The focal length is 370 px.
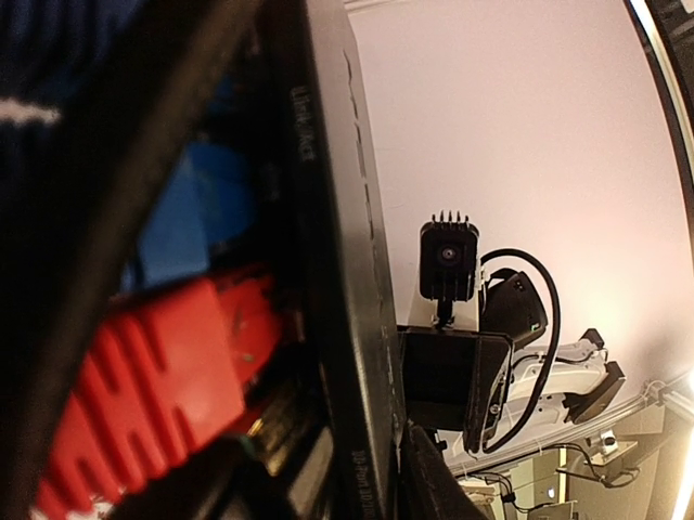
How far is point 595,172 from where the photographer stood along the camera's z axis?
65.3 centimetres

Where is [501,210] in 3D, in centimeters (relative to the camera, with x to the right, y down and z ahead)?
(30.8, -8.6, 67.2)

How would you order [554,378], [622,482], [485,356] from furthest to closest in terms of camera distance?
[622,482] > [554,378] > [485,356]

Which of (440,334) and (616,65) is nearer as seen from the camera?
(440,334)

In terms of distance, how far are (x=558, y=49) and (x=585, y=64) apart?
7.2 cm

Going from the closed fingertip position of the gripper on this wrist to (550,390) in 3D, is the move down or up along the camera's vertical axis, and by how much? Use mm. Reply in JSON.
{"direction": "down", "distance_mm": 116}

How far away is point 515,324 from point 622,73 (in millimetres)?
784

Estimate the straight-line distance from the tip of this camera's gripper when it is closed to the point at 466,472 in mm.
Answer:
808

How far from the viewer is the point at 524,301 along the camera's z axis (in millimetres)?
284

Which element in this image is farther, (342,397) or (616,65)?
(616,65)

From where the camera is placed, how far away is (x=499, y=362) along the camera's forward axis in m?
0.20

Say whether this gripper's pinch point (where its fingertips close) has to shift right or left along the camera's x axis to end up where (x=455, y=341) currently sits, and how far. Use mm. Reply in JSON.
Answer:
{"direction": "right", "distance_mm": 72}

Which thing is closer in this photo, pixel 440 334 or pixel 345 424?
pixel 345 424

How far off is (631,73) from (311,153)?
3.235 ft

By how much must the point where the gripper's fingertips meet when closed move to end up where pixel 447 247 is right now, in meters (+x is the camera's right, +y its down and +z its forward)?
(0.063, -0.056, 0.125)

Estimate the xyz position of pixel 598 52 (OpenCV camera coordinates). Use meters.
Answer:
(0.586, -0.466, 0.622)

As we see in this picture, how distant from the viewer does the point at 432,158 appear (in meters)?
0.67

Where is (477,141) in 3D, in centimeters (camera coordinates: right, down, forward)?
(26.0, -22.0, 66.2)

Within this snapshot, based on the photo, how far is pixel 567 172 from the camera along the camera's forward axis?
657 mm

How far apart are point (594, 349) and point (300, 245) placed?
494 millimetres

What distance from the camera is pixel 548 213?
2.191 ft

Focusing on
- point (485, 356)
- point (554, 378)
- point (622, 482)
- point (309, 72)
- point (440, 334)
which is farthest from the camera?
point (622, 482)

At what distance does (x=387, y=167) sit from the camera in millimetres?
677

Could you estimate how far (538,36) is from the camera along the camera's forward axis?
2.064 feet

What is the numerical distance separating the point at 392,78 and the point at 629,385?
0.91 metres

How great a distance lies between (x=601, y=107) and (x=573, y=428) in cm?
74.2

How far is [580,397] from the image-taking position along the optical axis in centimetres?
41.1
